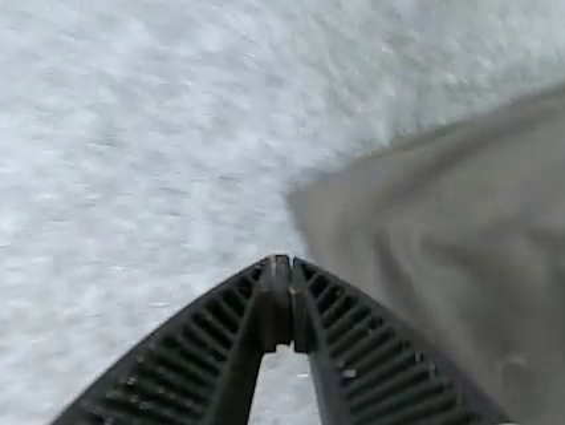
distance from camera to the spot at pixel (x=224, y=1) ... 9.5 inches
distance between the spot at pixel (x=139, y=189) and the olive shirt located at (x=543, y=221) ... 6.2 inches
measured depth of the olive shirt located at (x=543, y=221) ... 8.9 inches
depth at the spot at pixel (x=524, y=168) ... 9.0 inches
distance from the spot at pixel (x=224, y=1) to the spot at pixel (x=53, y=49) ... 2.8 inches
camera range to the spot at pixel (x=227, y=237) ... 9.4 inches
